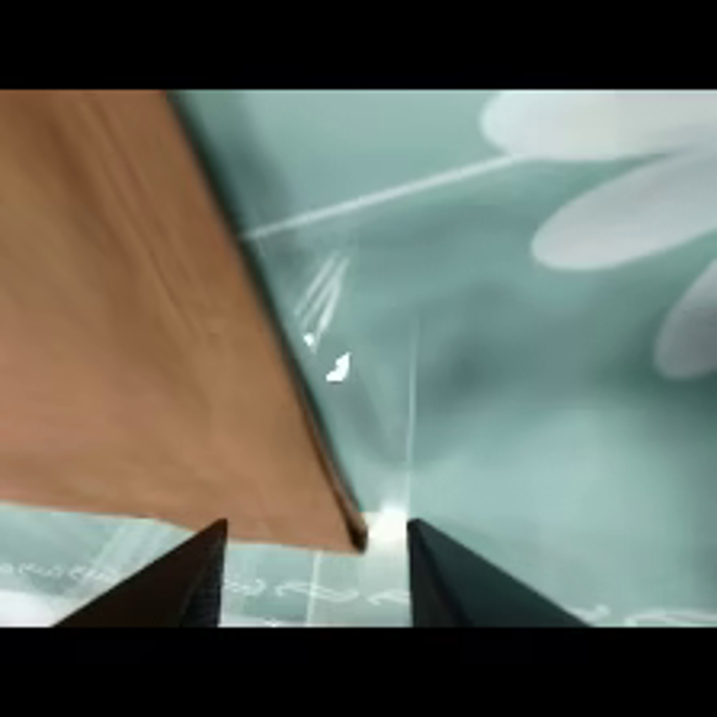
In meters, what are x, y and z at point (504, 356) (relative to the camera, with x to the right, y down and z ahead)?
(0.041, -0.009, 0.156)

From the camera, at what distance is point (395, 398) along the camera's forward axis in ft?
0.581

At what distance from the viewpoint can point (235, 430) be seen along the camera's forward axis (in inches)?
7.96

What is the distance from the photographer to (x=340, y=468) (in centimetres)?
20.6

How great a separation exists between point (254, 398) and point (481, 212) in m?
0.079

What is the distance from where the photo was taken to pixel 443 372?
0.165 meters

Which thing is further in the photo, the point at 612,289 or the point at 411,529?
the point at 411,529

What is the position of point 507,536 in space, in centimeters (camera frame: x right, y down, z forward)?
(5.3, 3.8, 20.0)

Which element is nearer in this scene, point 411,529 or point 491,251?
point 491,251

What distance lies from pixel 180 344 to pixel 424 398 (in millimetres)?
61

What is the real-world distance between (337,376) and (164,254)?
0.050 meters

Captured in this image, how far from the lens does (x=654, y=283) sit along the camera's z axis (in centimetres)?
13.1

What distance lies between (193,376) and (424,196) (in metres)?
0.081

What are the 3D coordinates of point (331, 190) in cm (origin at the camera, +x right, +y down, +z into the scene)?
(0.4, -4.0, 14.2)

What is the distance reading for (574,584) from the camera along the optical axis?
0.205m

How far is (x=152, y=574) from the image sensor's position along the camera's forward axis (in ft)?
0.505

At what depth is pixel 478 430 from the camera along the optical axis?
174 millimetres

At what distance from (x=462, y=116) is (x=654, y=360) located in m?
0.061

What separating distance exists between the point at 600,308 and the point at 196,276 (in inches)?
3.32

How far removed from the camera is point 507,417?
6.61 inches
